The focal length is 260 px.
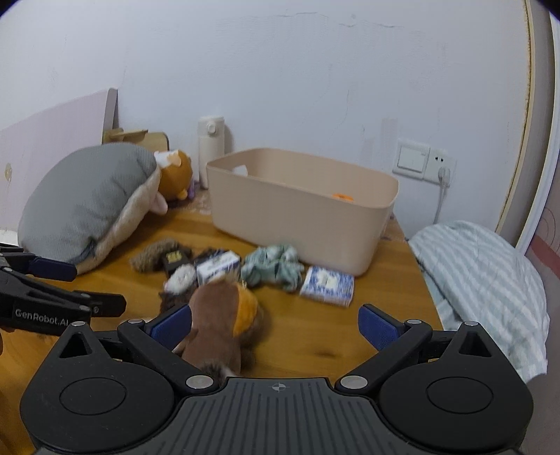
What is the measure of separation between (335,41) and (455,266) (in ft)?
1.810

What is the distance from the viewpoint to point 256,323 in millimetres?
241

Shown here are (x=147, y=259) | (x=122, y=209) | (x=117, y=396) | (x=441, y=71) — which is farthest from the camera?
(x=441, y=71)

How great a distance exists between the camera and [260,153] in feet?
1.735

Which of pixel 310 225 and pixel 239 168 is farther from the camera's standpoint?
pixel 239 168

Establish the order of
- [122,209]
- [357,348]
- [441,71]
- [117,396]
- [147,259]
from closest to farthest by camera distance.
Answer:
[117,396] < [357,348] < [147,259] < [122,209] < [441,71]

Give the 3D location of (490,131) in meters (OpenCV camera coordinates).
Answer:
(0.565, -0.307, 0.477)

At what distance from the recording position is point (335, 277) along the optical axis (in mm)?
343

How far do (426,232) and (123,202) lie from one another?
60.5cm

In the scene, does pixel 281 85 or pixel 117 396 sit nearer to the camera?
pixel 117 396

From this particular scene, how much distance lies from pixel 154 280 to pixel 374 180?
16.17 inches

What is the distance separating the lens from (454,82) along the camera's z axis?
0.443 metres

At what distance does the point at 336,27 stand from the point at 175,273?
61.5 cm

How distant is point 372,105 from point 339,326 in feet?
1.676

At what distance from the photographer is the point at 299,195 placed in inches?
12.72

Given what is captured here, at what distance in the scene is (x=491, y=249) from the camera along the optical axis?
388 millimetres

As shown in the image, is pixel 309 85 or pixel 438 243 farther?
pixel 309 85

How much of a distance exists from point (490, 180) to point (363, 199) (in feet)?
1.480

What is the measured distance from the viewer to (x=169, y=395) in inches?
1.96

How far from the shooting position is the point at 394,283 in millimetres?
368

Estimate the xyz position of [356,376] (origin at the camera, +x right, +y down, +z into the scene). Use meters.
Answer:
(0.020, 0.034, 0.060)

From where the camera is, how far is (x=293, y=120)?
582 millimetres

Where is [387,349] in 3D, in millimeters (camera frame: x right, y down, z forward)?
(34, 32, 72)
